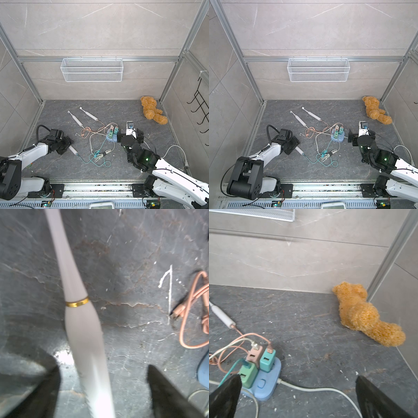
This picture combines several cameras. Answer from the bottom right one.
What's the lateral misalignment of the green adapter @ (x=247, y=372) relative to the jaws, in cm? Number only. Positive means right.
-11.3
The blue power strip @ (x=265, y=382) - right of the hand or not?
No
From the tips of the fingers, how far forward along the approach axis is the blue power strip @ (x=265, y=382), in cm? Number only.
12.0
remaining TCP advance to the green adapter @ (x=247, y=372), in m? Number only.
0.108
